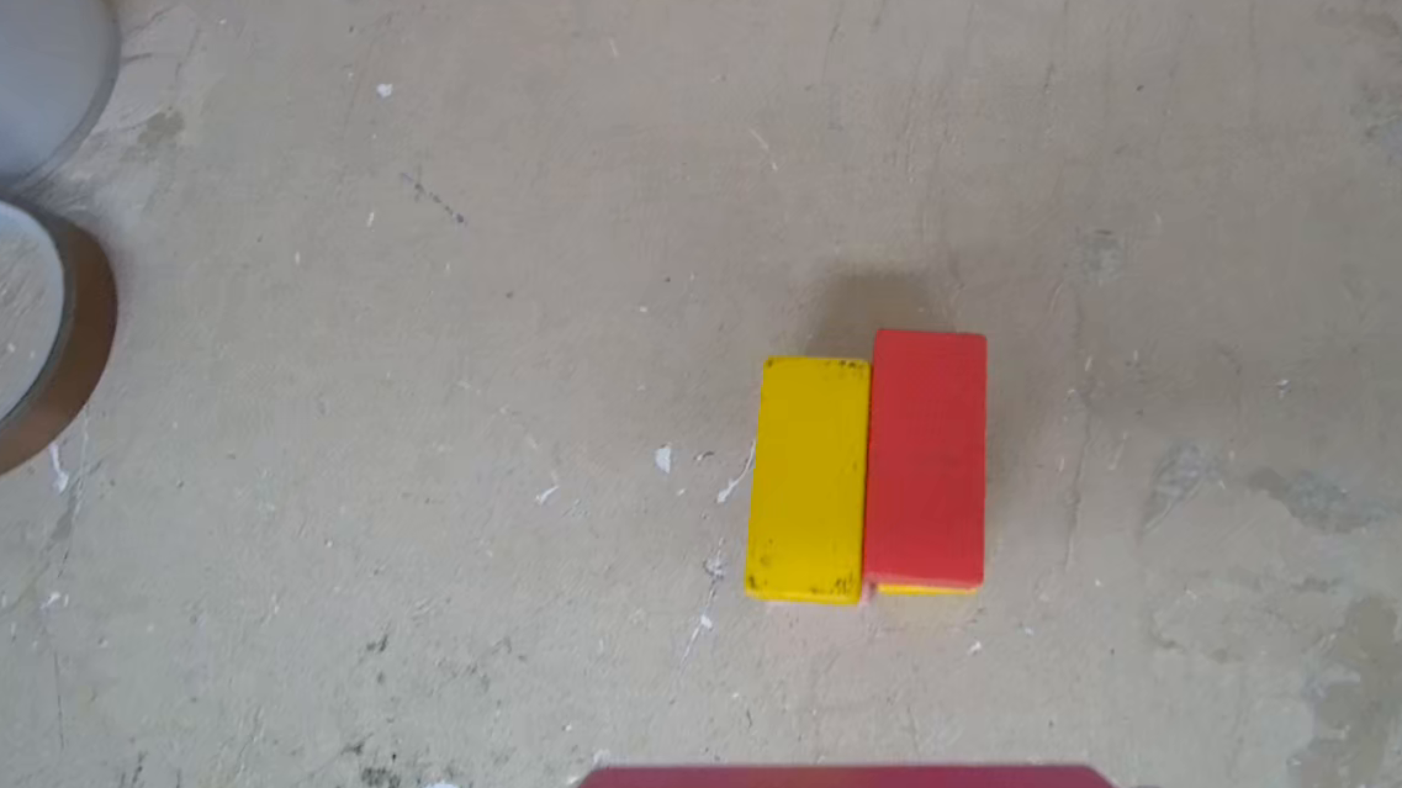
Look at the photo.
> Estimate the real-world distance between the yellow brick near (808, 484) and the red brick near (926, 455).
1.2 inches
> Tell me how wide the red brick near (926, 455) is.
1.2 inches
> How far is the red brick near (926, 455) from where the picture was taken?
8.2 inches
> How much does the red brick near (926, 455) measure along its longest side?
2.4 inches
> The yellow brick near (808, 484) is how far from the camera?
8.2 inches
